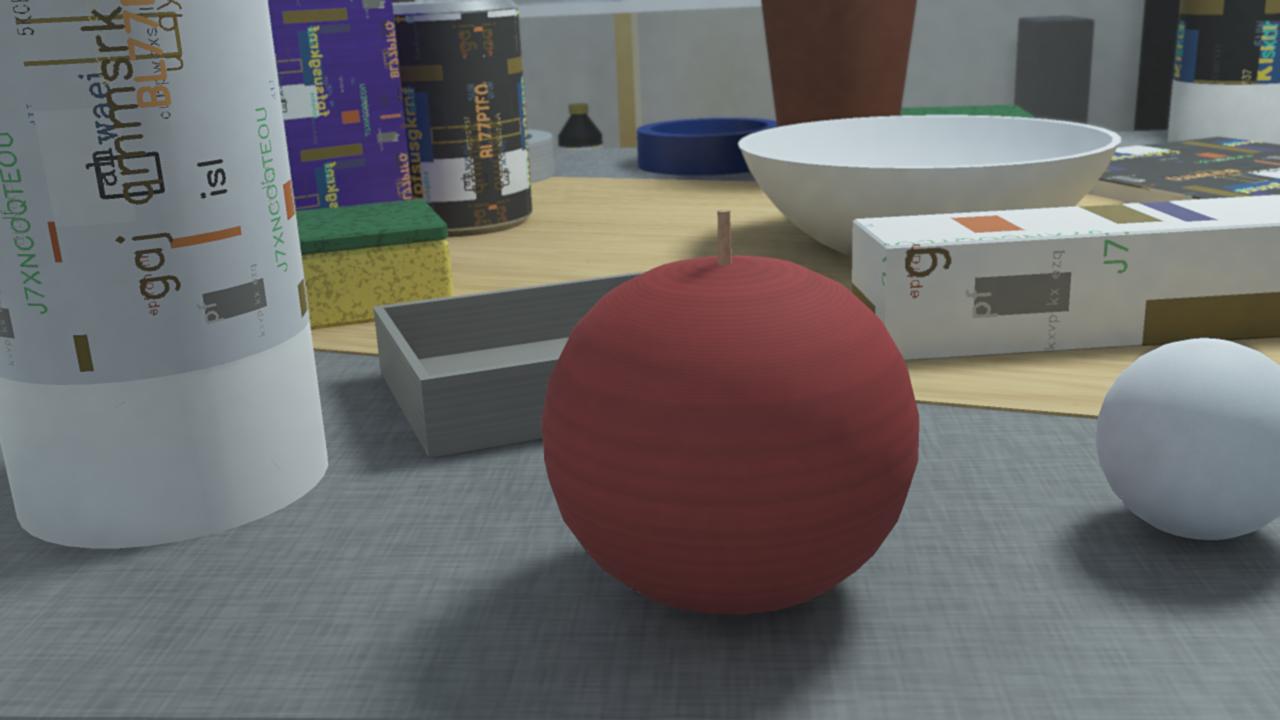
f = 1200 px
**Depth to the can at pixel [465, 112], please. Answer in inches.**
22.3

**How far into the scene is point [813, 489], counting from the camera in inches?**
8.0

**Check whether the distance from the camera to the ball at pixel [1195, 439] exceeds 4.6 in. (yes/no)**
yes

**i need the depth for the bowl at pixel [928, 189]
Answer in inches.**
17.5

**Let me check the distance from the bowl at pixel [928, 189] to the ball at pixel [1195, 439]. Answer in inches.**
8.8

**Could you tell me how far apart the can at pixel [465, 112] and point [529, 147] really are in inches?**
6.2

